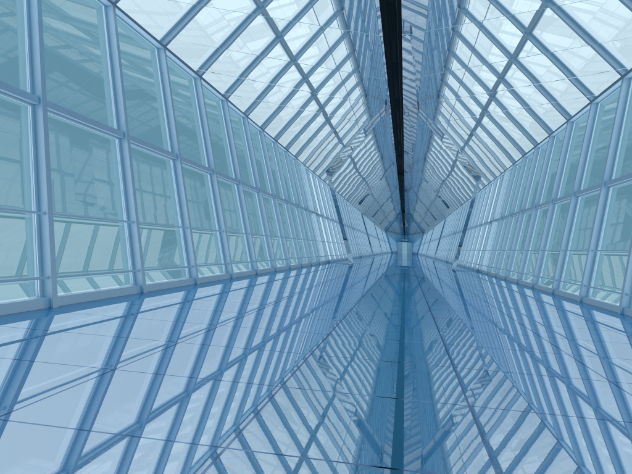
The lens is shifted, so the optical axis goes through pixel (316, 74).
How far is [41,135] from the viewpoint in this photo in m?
6.06

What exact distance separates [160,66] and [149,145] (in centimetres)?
224

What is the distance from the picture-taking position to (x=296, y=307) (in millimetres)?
6615

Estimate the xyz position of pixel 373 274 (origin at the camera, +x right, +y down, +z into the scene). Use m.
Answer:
(1.76, 6.12, 15.97)

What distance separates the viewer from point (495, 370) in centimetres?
361

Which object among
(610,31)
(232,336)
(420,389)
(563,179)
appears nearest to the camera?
(420,389)

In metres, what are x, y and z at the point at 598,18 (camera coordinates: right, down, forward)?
(4.13, -0.81, 7.64)

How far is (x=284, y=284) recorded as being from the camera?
10.2 meters

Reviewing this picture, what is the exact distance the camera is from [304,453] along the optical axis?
78.7 inches

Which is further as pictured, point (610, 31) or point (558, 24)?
point (610, 31)

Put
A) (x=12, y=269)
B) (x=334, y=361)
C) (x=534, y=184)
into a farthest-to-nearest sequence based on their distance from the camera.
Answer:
(x=12, y=269), (x=534, y=184), (x=334, y=361)

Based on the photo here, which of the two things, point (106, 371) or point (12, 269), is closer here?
point (106, 371)

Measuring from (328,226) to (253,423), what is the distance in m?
23.6

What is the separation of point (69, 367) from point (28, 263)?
42288mm

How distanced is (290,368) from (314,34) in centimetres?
514

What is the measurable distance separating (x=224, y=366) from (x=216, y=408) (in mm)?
888

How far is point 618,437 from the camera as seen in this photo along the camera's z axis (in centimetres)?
237

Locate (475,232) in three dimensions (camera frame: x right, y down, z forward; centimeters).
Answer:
(732, 728, 2396)

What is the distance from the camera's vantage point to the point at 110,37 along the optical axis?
28.5 ft

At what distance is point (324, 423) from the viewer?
234cm

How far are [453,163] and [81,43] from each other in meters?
37.0

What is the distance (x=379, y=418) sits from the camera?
2451 millimetres

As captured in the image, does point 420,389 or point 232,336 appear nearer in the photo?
point 420,389
